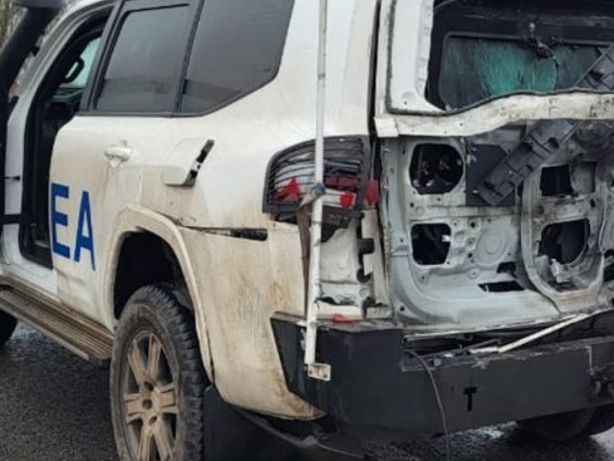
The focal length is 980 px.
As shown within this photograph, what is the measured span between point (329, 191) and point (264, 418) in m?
0.86

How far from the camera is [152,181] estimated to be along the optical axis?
11.9 feet

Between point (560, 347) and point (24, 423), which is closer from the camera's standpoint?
point (560, 347)

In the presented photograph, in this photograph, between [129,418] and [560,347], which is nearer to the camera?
[560,347]

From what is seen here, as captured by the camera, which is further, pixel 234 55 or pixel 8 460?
pixel 8 460

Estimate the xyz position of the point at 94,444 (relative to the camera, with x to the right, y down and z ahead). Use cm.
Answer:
(-89, 92, 448)

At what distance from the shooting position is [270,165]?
9.83 ft

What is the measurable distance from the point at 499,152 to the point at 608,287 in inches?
27.0

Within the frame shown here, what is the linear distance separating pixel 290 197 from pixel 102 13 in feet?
7.18

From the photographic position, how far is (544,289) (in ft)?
10.9

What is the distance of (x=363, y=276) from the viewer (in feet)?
9.77

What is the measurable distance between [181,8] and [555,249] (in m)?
1.75

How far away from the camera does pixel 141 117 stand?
4.01 m

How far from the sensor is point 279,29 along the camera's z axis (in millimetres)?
3297

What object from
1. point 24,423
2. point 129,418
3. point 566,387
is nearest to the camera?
point 566,387

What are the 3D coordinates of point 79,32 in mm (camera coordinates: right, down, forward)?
(-1051, -940, 4893)

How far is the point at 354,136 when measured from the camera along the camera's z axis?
292 cm

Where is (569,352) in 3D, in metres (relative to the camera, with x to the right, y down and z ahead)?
(0.83, 0.39, 3.06)

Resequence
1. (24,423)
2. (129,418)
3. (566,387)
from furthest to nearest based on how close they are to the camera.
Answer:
(24,423) > (129,418) > (566,387)

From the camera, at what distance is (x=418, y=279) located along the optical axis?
3.13 meters

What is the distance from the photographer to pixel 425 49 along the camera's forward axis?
3.11 m

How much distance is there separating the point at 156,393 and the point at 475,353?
1.31m

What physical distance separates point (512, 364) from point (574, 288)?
54 centimetres
